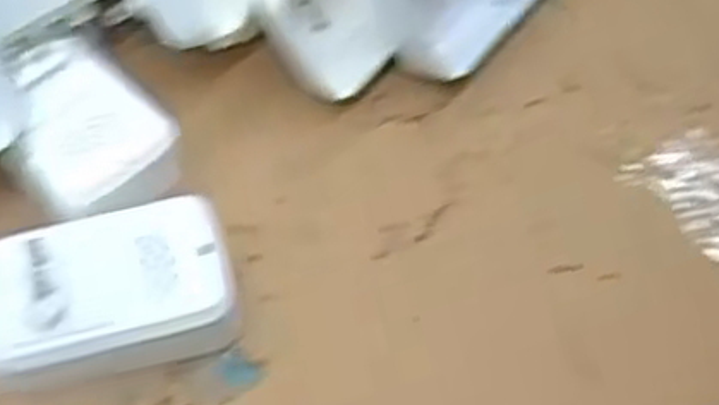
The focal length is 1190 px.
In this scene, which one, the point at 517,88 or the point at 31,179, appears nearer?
the point at 31,179

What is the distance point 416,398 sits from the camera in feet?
1.45

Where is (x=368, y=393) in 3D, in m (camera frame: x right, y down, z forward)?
(0.003, 0.070, 0.440)

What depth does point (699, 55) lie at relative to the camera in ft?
1.72

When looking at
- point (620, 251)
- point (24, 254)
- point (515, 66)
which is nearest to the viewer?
point (24, 254)

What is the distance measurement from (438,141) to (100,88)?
14.1cm

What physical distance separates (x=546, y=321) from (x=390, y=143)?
0.10 meters

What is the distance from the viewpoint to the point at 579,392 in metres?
0.44

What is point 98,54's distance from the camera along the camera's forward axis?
482 millimetres

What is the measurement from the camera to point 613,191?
48.0cm

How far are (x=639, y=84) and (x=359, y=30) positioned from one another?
0.12m

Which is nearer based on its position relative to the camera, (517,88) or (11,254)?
(11,254)

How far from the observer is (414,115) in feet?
1.65

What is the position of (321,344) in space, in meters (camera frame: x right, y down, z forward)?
(-0.014, 0.053, 0.448)

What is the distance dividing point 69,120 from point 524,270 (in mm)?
187

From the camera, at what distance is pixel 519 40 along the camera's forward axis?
52.1 centimetres

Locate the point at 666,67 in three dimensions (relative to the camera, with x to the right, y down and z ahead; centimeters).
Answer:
(13.1, -5.8, 51.8)

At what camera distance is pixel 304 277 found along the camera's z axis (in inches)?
18.14

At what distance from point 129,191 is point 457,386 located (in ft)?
0.47

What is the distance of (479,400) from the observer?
440 mm

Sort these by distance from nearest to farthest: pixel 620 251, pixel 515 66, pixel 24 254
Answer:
pixel 24 254 → pixel 620 251 → pixel 515 66

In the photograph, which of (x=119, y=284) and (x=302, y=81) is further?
(x=302, y=81)

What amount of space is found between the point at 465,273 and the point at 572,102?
9.5cm
